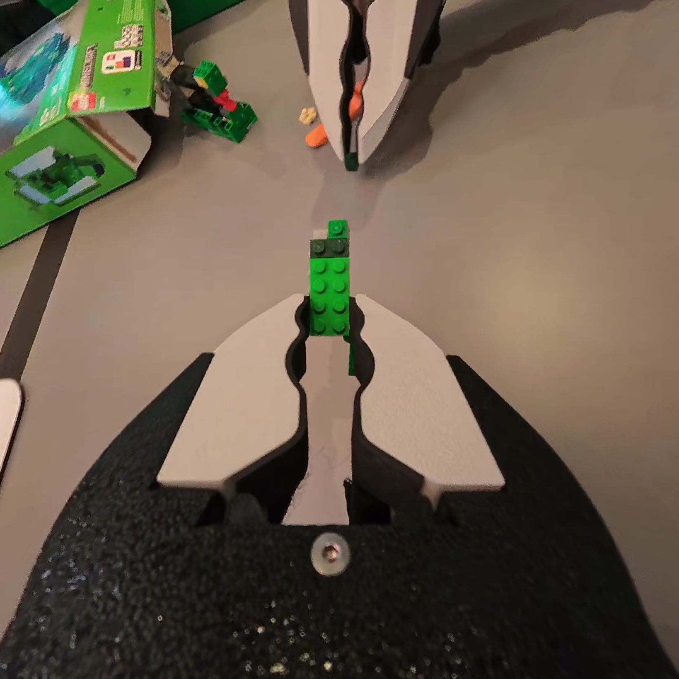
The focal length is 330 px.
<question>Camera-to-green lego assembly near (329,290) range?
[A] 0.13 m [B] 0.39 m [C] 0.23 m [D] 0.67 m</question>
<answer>[A]</answer>
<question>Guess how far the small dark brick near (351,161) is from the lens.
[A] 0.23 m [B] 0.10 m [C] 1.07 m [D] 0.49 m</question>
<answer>[A]</answer>
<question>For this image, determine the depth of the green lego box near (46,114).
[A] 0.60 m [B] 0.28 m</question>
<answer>[B]</answer>
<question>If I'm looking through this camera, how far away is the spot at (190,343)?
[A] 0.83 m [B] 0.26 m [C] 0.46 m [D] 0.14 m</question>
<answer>[B]</answer>
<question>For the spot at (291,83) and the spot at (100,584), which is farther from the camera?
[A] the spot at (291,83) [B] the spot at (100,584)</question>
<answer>[A]</answer>
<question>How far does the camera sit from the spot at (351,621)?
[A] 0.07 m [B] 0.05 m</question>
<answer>[B]</answer>
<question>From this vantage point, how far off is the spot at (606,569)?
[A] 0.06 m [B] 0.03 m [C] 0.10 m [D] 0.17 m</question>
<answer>[A]</answer>
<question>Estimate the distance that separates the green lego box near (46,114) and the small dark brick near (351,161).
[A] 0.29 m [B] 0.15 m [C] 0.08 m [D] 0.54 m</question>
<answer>[A]</answer>
